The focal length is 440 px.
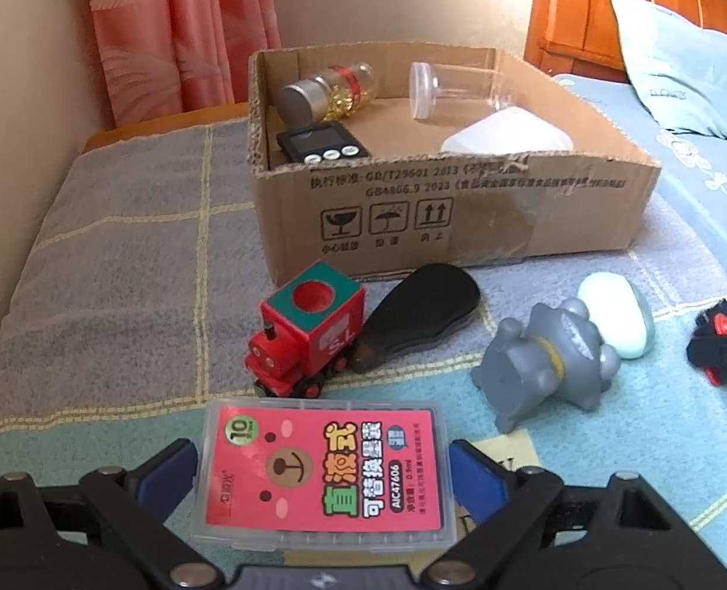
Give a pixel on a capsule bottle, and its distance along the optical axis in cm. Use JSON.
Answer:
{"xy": [328, 90], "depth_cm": 33.3}

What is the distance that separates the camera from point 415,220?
22.5 centimetres

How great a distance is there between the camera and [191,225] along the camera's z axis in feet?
0.919

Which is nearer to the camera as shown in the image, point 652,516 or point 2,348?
point 652,516

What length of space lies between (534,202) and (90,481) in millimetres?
240

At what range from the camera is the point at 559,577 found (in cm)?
5.2

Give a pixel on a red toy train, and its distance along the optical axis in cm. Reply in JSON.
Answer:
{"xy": [307, 329], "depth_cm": 16.7}

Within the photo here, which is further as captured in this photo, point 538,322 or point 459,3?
point 459,3

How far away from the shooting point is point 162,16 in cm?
40.1

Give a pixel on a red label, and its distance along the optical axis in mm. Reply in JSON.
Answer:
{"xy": [325, 473], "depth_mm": 133}

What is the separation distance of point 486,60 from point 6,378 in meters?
0.493

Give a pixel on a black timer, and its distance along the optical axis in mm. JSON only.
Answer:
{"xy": [319, 146], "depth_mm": 299}

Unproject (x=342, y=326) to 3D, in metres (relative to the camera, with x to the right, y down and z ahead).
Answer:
(-0.009, 0.013, 0.183)

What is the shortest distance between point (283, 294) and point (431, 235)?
0.095 m

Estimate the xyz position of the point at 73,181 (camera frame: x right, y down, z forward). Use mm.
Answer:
(-255, -110, 323)

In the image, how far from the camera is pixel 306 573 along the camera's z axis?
0.056m

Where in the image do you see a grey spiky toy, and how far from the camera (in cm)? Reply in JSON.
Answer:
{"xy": [546, 364], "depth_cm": 17.6}

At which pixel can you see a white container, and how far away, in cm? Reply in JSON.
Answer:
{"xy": [505, 138], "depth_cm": 26.9}

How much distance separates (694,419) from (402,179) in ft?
0.710

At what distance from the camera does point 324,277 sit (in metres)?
0.185

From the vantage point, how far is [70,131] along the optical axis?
1.194 ft

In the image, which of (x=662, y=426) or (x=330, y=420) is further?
(x=662, y=426)

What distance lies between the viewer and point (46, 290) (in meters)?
0.231
